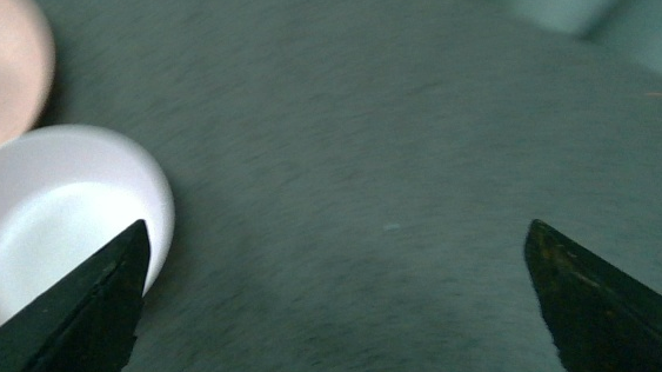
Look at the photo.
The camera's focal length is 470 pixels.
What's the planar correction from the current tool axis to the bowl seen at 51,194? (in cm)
15.6 left, 11.0 down
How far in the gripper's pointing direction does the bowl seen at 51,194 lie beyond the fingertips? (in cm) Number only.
15.1
